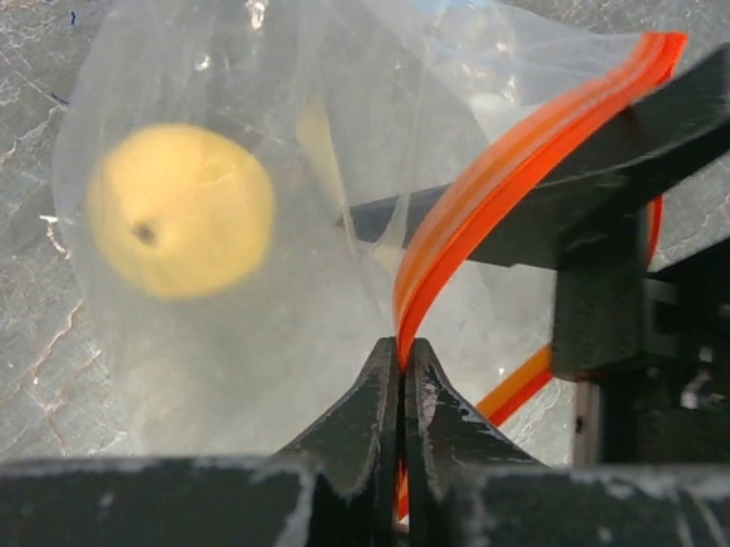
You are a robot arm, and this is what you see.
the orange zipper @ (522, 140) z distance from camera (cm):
12.6
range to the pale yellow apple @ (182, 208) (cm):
32.8
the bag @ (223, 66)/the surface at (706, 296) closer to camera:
surface at (706, 296)
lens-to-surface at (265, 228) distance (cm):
34.0
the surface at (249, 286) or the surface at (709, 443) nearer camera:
surface at (709, 443)
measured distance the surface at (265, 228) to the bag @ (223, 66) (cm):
9.2
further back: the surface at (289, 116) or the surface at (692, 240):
surface at (692, 240)
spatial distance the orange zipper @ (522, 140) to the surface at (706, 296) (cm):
6.8
